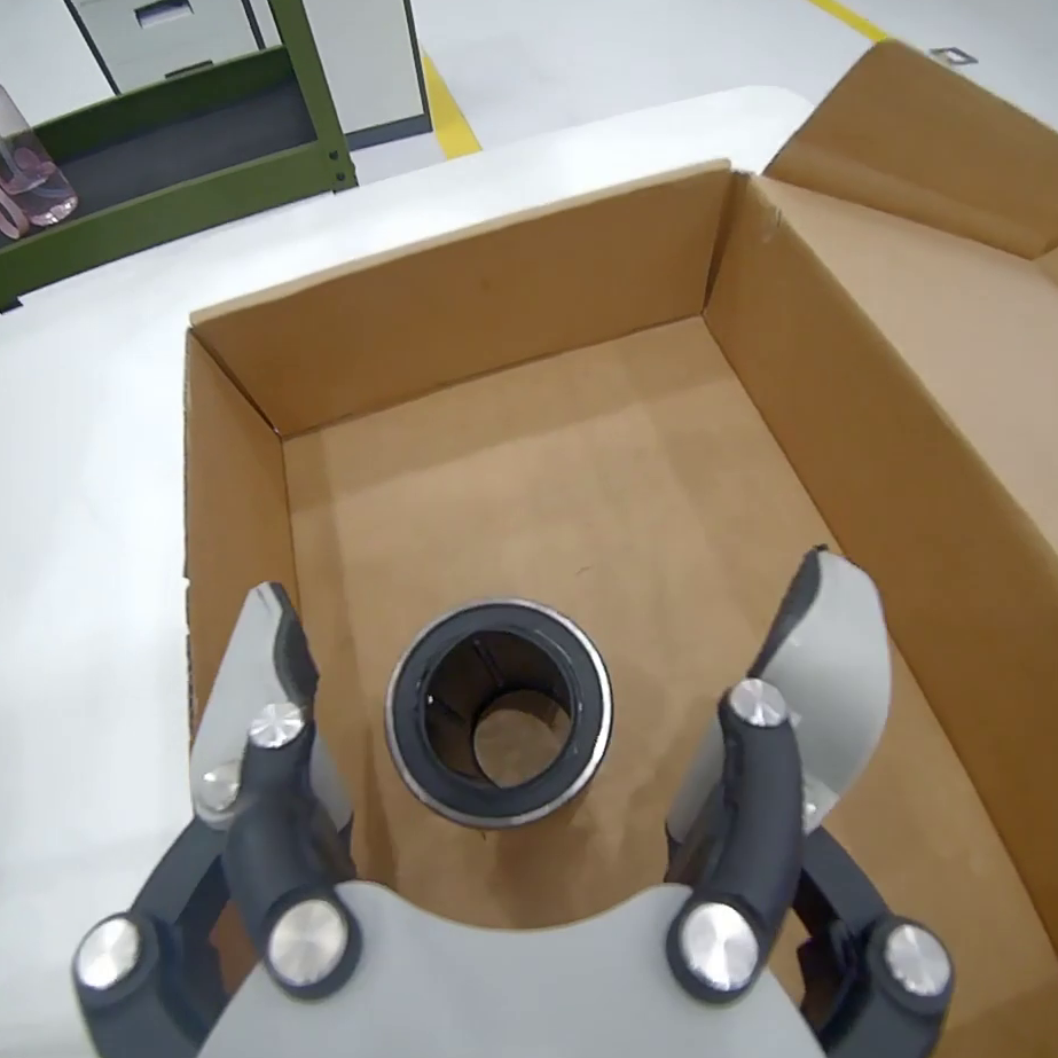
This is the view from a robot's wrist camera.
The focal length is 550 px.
| the black bushing located at 420,729 est. width | 2 inches |
| the black bushing located at 420,729 depth estimate | 5 inches |
